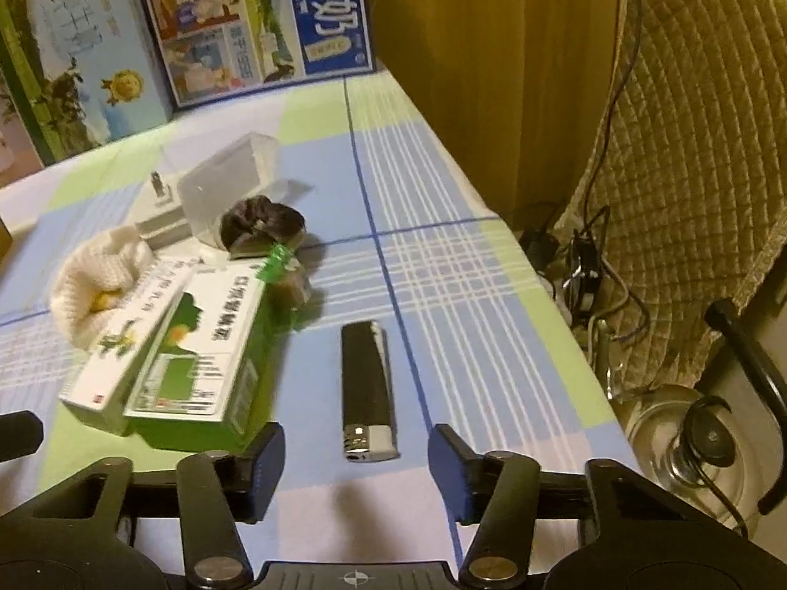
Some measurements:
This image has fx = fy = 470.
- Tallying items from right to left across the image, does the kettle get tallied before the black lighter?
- Yes
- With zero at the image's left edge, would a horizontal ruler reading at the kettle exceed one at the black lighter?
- Yes
